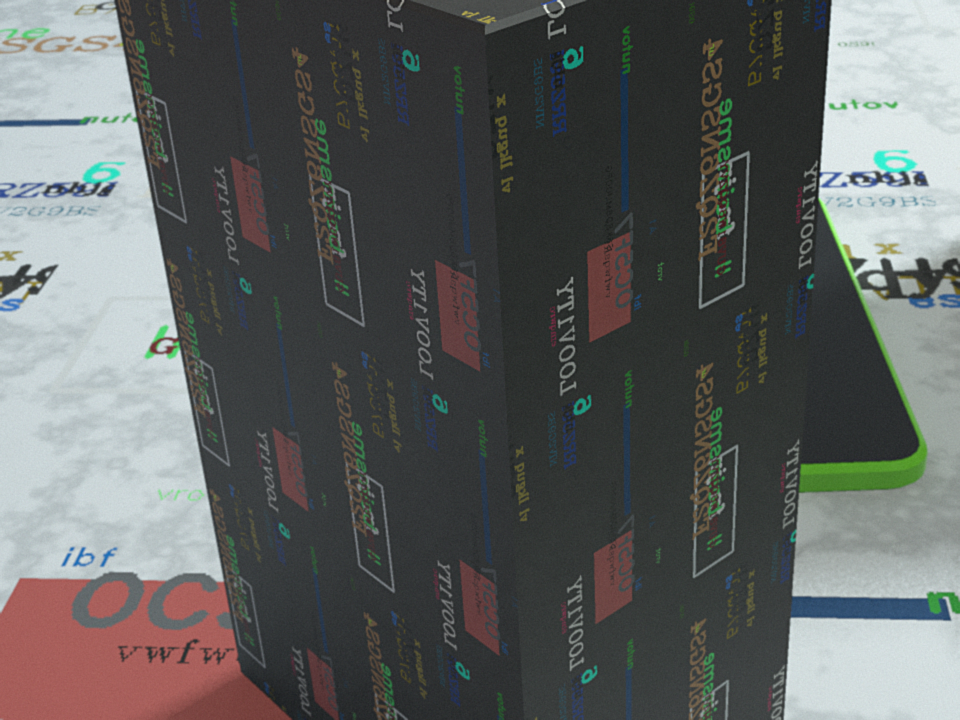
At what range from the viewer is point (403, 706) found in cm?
25.8

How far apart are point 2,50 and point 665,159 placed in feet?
1.801

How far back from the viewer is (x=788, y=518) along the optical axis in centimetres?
25.5

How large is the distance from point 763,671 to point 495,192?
12.8 centimetres

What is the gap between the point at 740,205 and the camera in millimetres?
214

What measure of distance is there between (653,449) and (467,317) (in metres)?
0.043

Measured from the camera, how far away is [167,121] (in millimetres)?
242

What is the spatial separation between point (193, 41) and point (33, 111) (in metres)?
0.413

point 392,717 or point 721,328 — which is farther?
point 392,717

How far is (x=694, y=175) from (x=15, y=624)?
205mm

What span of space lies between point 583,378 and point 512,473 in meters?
0.016

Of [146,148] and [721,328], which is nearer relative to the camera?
[721,328]

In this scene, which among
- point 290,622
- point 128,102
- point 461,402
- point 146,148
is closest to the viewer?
point 461,402

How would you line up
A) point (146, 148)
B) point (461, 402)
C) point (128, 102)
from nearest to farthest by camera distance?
point (461, 402)
point (146, 148)
point (128, 102)

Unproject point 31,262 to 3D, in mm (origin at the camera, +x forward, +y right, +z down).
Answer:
(490, -148, -32)

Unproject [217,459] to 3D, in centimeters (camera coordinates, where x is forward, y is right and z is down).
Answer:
(28.0, -5.0, 1.9)

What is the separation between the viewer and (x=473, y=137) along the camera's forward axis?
179 millimetres

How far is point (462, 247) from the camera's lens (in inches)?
7.47

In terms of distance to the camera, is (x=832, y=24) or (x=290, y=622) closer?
(x=290, y=622)

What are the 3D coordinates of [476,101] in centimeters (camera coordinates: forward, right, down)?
(17.6, 0.0, -3.1)

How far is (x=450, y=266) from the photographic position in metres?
0.194

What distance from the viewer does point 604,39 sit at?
183mm

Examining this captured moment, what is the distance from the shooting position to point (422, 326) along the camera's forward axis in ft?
0.671
